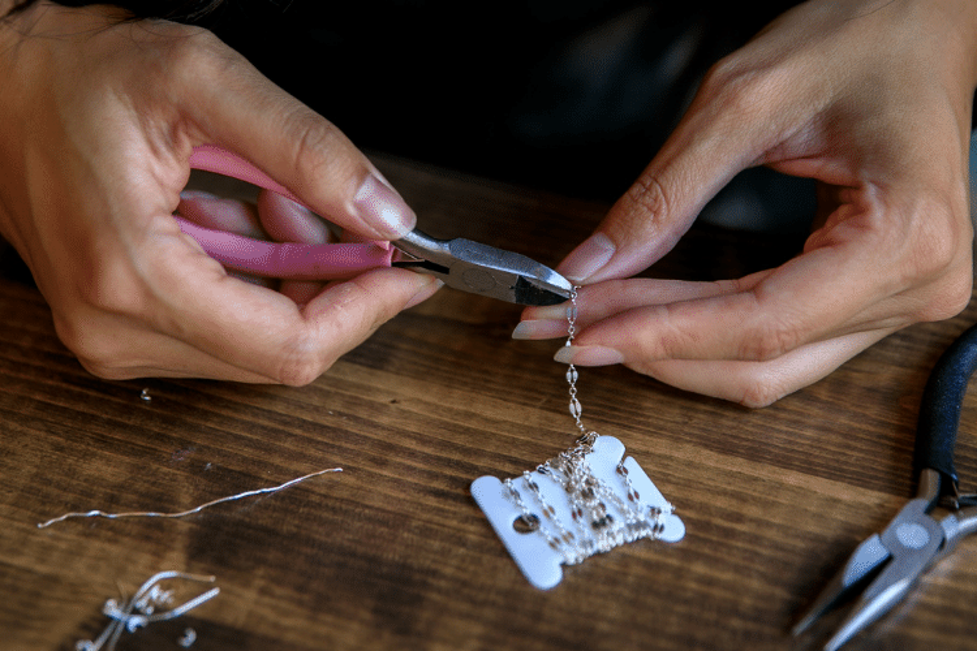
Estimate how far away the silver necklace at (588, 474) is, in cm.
37.9
